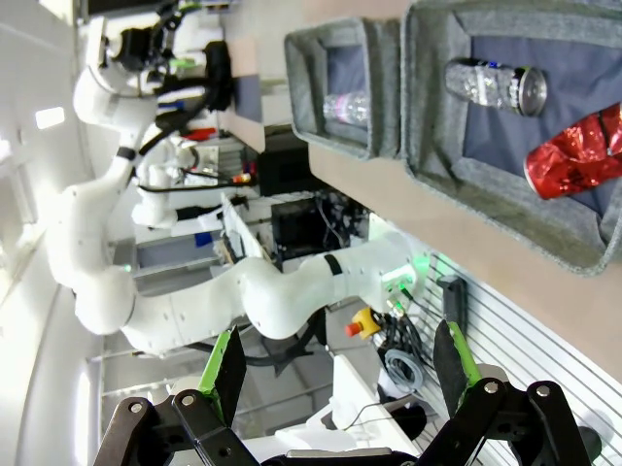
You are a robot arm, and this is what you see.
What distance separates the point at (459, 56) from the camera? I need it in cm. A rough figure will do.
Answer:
37cm
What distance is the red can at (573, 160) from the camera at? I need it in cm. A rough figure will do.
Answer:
24cm
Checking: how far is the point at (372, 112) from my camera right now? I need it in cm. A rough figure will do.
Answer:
48cm
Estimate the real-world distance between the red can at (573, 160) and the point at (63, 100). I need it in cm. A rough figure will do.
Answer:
520cm
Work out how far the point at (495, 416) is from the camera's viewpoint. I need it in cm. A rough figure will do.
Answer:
9cm
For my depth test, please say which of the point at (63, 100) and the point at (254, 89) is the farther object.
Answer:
the point at (63, 100)
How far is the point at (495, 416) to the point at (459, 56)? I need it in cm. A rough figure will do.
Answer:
41cm
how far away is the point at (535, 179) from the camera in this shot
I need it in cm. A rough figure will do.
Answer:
28cm
